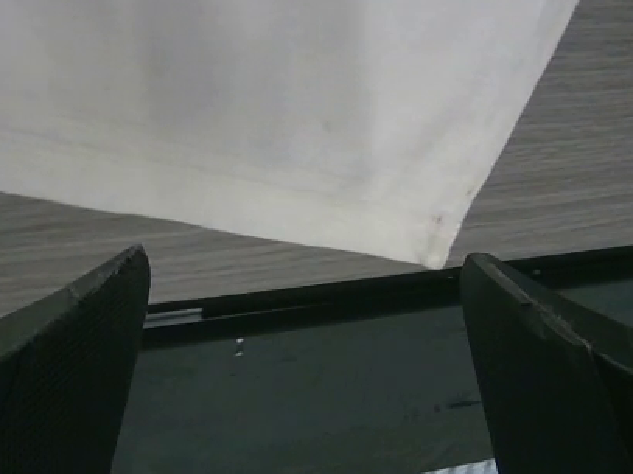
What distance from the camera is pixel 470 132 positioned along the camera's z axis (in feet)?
0.720

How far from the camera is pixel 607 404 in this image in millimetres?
81

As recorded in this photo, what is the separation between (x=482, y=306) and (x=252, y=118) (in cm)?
9.9

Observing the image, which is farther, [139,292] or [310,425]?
[310,425]

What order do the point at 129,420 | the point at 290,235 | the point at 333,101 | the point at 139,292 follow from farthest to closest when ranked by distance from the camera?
the point at 129,420 → the point at 290,235 → the point at 333,101 → the point at 139,292

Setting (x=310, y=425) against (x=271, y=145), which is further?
(x=310, y=425)

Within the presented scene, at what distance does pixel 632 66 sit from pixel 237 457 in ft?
0.750

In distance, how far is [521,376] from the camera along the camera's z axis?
113 millimetres

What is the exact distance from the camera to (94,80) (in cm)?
17.7

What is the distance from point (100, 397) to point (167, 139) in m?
0.096

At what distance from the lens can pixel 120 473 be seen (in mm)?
262

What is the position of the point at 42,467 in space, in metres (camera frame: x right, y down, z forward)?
(-0.041, 0.035, 0.095)

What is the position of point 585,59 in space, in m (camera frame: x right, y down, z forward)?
(0.098, -0.065, 0.216)

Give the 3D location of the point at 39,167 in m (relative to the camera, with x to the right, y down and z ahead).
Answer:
(-0.085, -0.022, 0.187)

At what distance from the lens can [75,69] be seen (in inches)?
6.85

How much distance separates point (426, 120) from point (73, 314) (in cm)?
14.4

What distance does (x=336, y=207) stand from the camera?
22.2cm

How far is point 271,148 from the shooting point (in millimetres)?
203

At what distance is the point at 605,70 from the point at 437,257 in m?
0.095

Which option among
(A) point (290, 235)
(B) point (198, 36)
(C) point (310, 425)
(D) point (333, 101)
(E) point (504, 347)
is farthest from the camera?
(C) point (310, 425)

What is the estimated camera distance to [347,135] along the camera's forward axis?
0.208 meters

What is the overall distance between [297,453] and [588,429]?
215 mm
